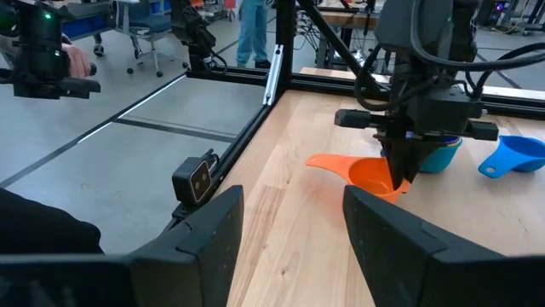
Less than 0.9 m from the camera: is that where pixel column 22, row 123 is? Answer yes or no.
No
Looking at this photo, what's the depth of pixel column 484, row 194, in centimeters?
Around 40.1 cm
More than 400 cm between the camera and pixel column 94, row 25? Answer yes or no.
No
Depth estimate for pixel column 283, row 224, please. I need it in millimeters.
Around 354 mm
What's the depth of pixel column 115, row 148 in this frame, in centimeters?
Around 188.5 cm
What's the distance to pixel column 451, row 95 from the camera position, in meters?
Around 0.279 m
